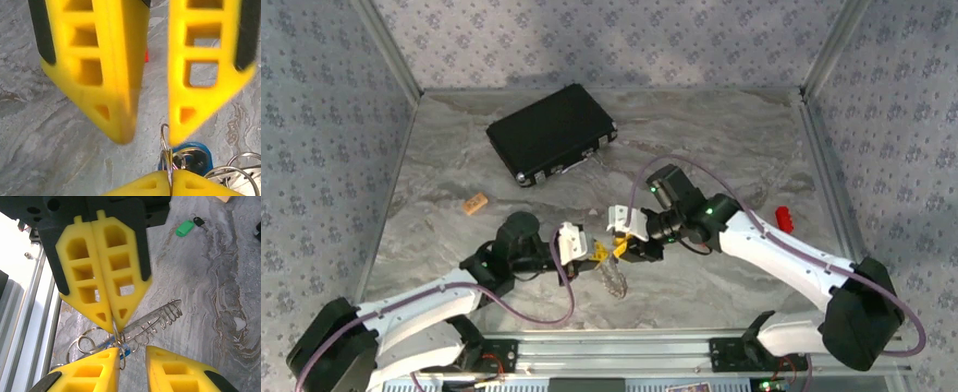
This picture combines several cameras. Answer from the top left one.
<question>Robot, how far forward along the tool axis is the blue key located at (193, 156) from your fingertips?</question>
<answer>Roughly 12.2 cm</answer>
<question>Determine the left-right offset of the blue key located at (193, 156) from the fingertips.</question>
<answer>Right: 2.0 cm</answer>
